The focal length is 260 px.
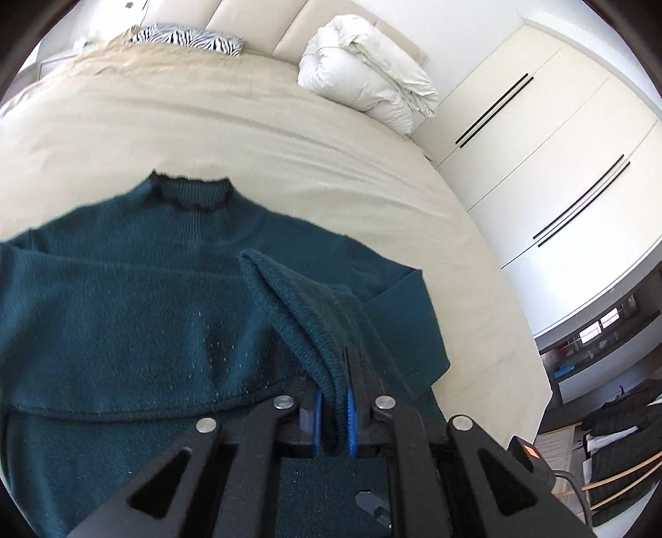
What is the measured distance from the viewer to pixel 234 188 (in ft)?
0.910

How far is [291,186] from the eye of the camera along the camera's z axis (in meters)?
0.374

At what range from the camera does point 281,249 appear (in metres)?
0.285

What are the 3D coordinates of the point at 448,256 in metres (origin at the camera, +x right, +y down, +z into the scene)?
(0.290, -0.070, 0.575)

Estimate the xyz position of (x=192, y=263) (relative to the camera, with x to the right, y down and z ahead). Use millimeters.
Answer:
(-131, -20, 213)

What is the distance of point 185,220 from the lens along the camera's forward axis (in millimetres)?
228

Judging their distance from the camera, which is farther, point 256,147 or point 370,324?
point 256,147

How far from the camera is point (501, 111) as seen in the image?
1.280m

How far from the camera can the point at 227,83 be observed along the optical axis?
1.707 feet

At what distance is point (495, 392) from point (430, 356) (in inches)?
9.56

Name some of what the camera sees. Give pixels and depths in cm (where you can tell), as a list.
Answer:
- beige bed (289, 137): 47.4 cm
- folded white duvet (368, 83): 82.9 cm
- zebra pillow (186, 37)
- dark teal knit sweater (123, 298): 15.6 cm

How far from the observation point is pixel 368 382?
9.1 cm

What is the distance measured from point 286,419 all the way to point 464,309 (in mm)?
504

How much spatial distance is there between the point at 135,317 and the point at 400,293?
0.301 meters

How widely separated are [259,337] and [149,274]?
0.380ft

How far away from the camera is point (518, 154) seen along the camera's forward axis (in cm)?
124.8

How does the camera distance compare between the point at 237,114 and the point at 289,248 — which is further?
the point at 237,114

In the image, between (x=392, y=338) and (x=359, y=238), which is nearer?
(x=392, y=338)
